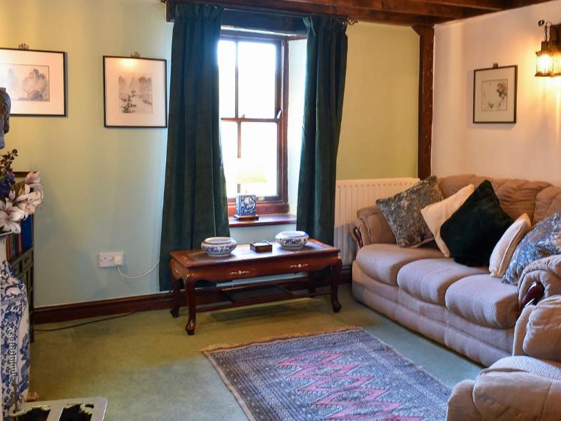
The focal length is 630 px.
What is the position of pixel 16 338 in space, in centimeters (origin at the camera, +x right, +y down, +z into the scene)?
(-121, 59, 294)

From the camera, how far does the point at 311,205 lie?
16.9ft

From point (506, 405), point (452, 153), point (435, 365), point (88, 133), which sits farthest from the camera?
point (452, 153)

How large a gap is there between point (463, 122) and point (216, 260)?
2520 mm

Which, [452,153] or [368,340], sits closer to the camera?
[368,340]

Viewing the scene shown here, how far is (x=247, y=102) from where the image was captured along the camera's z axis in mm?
5165

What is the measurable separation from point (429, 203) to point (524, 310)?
1949 mm

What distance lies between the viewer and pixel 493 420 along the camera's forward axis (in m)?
1.80

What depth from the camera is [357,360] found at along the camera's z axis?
3.70m

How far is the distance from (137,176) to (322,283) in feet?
5.80

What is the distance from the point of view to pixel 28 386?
3159 mm

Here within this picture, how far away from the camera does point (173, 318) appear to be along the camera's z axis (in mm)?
4580

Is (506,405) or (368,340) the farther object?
(368,340)

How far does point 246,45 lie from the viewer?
510 centimetres

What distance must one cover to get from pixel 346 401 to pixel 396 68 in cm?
331

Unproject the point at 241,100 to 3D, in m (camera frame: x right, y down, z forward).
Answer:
(-0.32, -0.90, 5.14)

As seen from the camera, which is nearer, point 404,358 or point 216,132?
point 404,358

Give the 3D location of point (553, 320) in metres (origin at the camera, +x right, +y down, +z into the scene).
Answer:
(1.12, 0.45, 2.54)

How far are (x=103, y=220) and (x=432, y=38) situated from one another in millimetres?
3234

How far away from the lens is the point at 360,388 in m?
3.31

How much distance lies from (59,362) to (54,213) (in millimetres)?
1164

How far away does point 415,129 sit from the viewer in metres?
5.68

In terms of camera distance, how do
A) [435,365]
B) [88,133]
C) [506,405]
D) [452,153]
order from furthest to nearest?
1. [452,153]
2. [88,133]
3. [435,365]
4. [506,405]
